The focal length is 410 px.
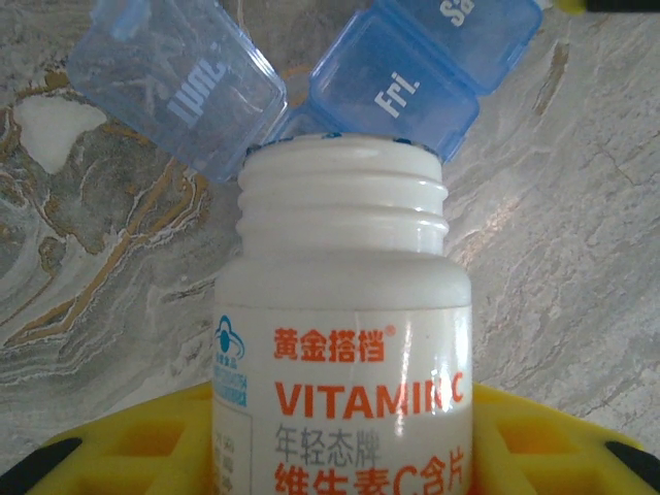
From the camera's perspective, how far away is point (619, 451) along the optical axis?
61mm

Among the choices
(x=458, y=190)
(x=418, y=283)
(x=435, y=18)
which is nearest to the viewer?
(x=418, y=283)

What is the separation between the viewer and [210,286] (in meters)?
0.119

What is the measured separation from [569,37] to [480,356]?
0.109 meters

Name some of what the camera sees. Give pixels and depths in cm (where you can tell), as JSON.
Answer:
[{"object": "Thu lid", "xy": [187, 87]}, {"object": "bottle", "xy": [342, 341], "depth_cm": 5.6}]

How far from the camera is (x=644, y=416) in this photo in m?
0.155

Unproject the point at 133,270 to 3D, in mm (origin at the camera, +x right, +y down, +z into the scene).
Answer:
(-57, 6, 114)

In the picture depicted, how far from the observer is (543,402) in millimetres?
146

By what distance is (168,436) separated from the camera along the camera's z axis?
7.1 cm

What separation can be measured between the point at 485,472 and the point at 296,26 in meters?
0.116

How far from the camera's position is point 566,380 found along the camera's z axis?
0.147 metres

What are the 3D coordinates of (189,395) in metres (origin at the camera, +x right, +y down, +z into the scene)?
(-0.029, 0.029, 0.080)

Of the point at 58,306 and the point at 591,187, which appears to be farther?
the point at 591,187

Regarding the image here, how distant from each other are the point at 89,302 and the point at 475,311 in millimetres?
119

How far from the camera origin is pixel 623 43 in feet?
0.440

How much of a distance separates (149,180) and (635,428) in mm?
195

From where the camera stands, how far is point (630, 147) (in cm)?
13.9
